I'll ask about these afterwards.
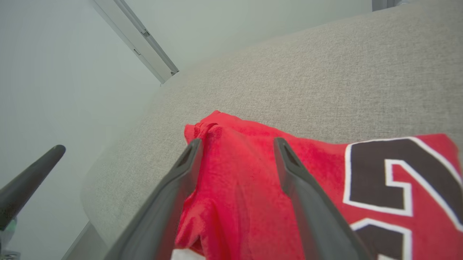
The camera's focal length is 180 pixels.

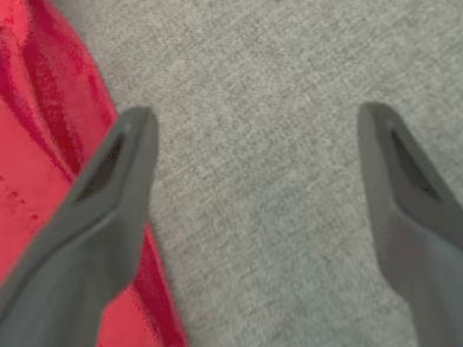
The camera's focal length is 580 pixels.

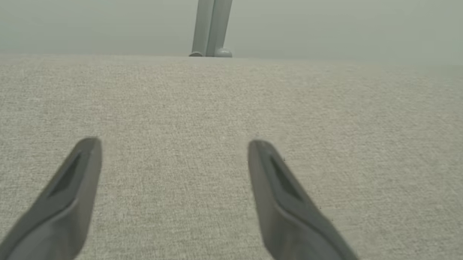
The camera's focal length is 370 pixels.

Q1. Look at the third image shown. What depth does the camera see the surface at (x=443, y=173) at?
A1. I'd say 12.0 inches.

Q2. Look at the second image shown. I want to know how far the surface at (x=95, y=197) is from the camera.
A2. Close to 3.4 inches.

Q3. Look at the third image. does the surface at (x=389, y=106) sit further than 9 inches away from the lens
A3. yes

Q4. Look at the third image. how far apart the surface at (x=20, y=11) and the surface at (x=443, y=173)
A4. 25.6 inches

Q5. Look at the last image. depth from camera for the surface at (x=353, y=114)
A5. Its depth is about 14.0 inches.

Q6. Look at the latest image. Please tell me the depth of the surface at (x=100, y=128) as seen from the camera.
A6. 10.3 inches, roughly.

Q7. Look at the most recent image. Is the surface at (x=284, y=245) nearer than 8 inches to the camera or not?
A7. yes

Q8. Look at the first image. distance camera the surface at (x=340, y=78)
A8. Maybe 7.7 inches.

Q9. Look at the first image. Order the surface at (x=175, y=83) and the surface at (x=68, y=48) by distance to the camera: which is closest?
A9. The surface at (x=175, y=83), I think.

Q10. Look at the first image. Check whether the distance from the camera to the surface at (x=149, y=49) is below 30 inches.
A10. no

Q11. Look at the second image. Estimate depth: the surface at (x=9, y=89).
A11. Estimated at 5.7 inches.

